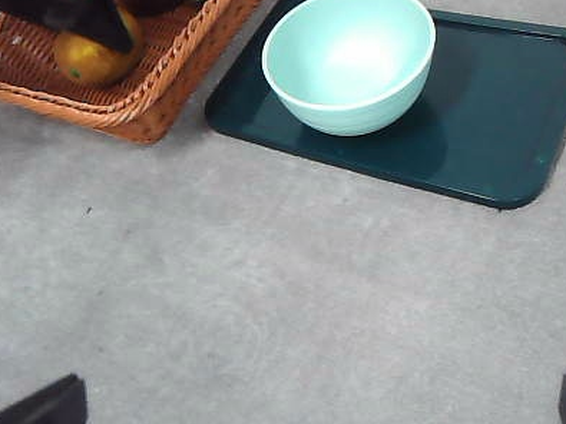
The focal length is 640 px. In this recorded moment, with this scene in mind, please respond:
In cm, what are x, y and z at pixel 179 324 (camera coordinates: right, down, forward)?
(-6.7, 7.3, 42.1)

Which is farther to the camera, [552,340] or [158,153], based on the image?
[158,153]

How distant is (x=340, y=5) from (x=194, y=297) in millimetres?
239

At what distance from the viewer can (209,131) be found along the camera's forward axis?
1.692 feet

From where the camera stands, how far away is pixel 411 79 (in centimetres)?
40.9

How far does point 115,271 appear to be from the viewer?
18.05 inches

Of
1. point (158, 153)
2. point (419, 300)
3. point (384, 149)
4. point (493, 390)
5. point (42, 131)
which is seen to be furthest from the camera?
point (42, 131)

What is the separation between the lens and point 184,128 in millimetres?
524

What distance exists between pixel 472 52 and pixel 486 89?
41mm

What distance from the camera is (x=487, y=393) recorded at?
34.7 cm

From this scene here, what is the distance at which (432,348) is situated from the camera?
1.212 ft

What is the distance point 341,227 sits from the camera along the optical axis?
43.4 cm

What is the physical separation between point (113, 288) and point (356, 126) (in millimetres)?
199

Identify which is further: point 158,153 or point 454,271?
point 158,153

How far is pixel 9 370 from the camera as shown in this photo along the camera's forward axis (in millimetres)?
434

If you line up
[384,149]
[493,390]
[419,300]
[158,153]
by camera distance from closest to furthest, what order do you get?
1. [493,390]
2. [419,300]
3. [384,149]
4. [158,153]

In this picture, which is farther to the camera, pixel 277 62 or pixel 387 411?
pixel 277 62

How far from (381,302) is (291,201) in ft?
0.345

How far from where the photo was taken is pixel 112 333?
430mm

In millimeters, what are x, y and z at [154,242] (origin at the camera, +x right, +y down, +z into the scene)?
(-91, 22, 465)

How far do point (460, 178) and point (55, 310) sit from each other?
290 mm

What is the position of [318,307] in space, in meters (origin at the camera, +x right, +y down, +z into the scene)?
(0.022, 0.060, 0.403)

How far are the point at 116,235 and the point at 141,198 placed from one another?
0.114 ft
